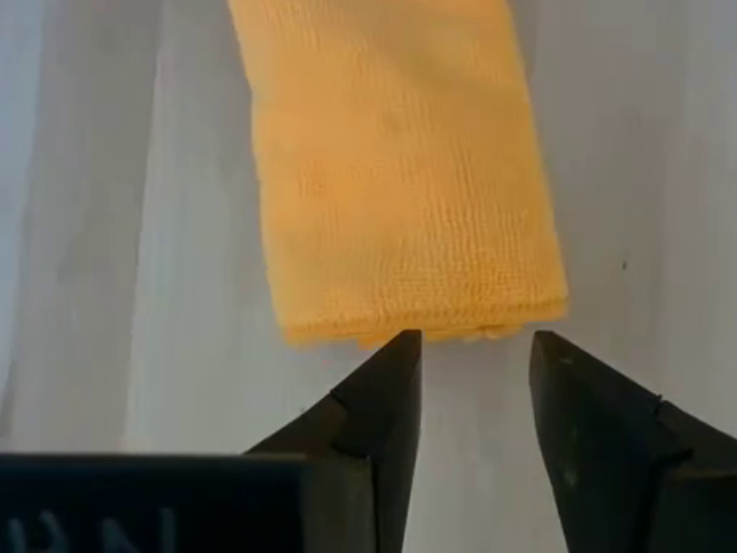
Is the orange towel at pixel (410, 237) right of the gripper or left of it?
left
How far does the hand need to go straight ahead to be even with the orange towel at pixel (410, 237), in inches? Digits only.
1.4
